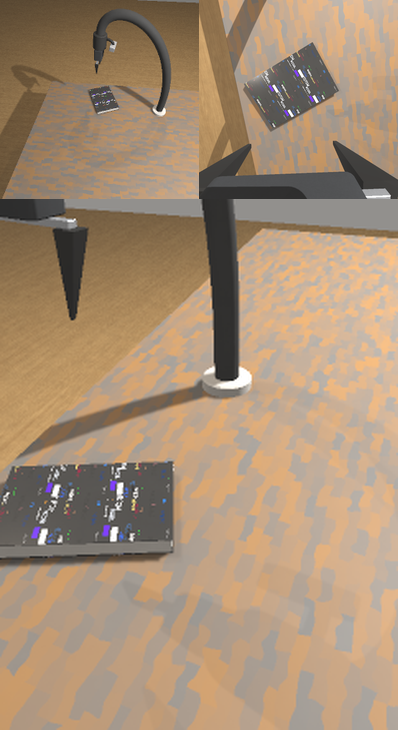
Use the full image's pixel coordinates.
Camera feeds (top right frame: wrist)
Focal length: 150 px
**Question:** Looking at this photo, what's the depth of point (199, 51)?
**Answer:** about 105.2 centimetres

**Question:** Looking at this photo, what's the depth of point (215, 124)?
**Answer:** about 114.5 centimetres

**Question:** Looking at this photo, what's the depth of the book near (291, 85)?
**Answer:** about 41.6 centimetres

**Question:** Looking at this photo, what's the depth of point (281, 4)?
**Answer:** about 40.1 centimetres

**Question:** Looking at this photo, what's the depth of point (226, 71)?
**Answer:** about 107.2 centimetres

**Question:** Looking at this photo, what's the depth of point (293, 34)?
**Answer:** about 41.4 centimetres

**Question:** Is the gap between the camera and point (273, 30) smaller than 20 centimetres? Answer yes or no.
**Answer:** no

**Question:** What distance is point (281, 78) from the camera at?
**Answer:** about 41.3 centimetres

